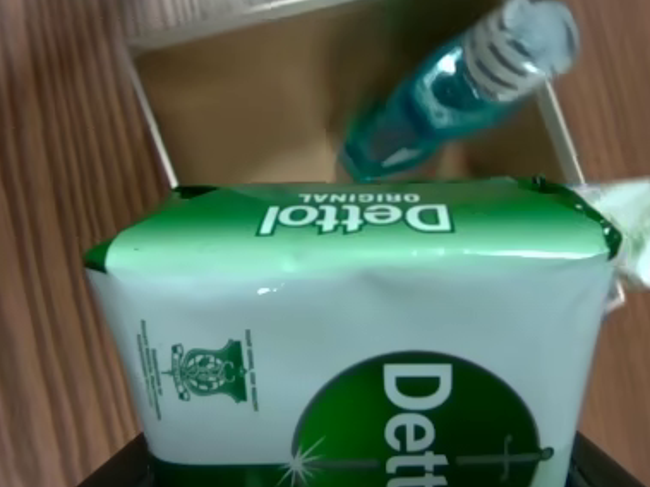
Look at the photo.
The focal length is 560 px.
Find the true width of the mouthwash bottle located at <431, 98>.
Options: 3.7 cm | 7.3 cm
3.7 cm
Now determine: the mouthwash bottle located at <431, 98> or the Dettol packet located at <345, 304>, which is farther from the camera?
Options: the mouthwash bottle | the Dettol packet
the mouthwash bottle
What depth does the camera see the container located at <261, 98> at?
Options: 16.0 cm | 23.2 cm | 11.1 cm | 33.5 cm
33.5 cm
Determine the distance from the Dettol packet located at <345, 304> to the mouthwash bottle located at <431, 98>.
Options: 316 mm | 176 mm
176 mm
